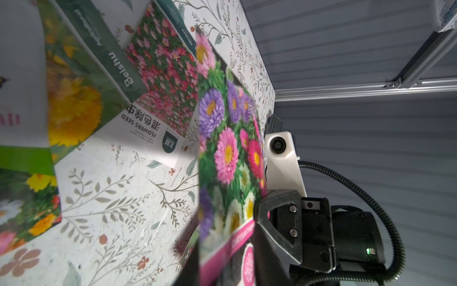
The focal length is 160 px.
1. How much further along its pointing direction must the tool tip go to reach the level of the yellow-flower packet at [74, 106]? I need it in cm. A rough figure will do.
6
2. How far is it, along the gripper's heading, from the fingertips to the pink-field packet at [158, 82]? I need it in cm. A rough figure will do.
14
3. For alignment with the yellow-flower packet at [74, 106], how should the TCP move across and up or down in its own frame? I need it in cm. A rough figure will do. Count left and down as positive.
[12, -6]
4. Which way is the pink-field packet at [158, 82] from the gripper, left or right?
left
